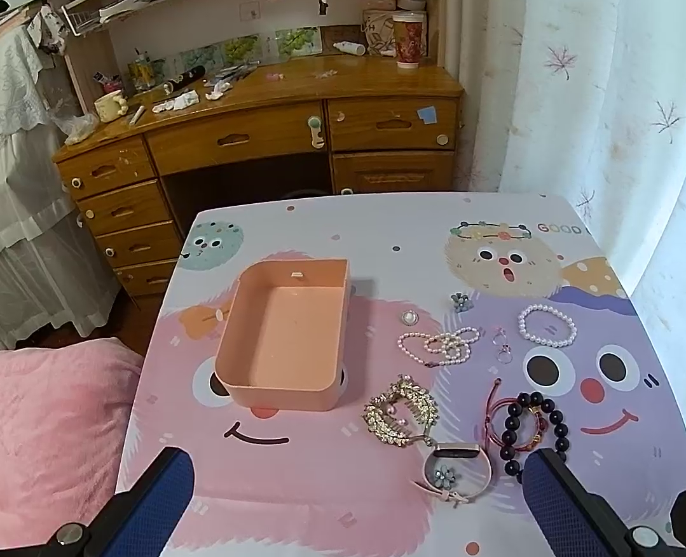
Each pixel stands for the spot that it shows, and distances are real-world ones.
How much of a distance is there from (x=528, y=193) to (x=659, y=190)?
0.282 metres

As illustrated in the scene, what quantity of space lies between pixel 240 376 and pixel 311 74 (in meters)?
0.939

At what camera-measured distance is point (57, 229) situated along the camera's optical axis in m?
1.069

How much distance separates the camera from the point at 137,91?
4.004ft

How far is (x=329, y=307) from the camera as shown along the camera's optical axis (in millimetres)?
478

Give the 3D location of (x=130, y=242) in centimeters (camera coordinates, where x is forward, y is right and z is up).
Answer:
(118.2, -71.2, 14.3)

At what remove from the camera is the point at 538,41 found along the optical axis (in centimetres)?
50.0

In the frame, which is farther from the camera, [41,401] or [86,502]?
[41,401]

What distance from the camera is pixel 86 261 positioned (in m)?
1.223

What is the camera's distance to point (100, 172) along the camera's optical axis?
0.982 meters

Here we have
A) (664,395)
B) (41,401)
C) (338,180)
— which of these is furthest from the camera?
(338,180)

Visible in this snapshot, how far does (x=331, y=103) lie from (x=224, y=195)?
627mm

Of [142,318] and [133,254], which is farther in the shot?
[142,318]

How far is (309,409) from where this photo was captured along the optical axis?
379 millimetres

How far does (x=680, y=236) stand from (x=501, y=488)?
1.178 ft

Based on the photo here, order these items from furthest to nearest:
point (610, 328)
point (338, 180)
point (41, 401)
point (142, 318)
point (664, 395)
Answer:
point (142, 318) → point (338, 180) → point (41, 401) → point (610, 328) → point (664, 395)

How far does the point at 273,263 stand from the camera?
479 millimetres

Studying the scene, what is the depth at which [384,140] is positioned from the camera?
38.80 inches

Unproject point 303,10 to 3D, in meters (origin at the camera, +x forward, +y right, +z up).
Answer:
(1.150, -0.143, 0.966)

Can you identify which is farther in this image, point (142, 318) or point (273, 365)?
point (142, 318)

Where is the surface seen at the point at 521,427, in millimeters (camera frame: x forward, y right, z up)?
(347, 183, -147)

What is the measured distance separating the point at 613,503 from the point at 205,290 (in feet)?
1.856

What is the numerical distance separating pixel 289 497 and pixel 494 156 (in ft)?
2.499
